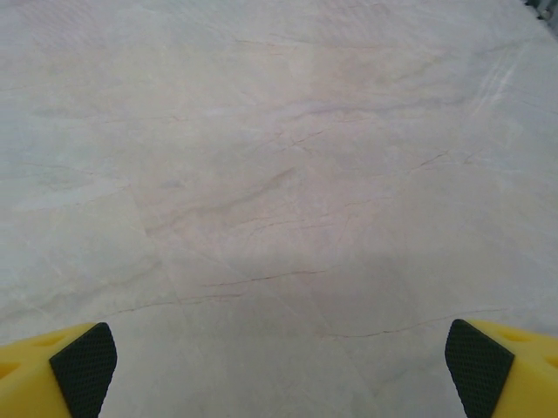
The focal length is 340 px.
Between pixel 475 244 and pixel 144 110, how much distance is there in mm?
233

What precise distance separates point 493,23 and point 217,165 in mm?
302

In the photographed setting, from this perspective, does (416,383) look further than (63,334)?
Yes

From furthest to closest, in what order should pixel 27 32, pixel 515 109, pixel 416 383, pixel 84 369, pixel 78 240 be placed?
pixel 27 32, pixel 515 109, pixel 78 240, pixel 416 383, pixel 84 369

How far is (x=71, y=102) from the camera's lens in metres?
0.25

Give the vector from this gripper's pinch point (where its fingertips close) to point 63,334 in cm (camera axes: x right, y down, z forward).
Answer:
(-5.2, -0.5, -1.1)

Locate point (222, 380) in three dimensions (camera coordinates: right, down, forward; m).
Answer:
(-0.023, 0.074, 0.148)

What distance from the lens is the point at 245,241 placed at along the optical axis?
18.8cm

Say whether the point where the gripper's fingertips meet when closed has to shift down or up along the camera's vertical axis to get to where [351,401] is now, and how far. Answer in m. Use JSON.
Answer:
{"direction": "down", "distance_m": 0.046}

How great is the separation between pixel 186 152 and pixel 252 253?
87mm

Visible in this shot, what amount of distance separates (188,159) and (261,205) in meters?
0.06

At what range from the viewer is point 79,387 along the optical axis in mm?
79

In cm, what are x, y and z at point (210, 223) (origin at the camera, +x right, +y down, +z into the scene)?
(-3.6, 0.7, 19.4)

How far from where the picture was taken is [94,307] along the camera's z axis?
16.7 centimetres

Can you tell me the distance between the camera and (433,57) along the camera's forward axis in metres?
0.29

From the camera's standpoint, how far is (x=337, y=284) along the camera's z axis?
0.17m

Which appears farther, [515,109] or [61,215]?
[515,109]

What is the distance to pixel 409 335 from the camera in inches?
6.26

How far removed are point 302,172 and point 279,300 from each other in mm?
84

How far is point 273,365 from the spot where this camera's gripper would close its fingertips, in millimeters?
68

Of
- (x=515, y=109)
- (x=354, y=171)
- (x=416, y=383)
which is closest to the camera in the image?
(x=416, y=383)

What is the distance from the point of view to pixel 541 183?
21.0 centimetres

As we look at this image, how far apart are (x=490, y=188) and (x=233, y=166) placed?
0.523 feet

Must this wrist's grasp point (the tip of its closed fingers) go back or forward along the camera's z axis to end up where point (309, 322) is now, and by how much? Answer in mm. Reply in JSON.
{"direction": "forward", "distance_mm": 70}

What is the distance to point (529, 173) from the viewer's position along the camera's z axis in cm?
21.5

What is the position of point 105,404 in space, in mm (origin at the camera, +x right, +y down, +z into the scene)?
(-71, 82, 143)

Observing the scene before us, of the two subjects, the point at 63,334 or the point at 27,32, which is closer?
the point at 63,334
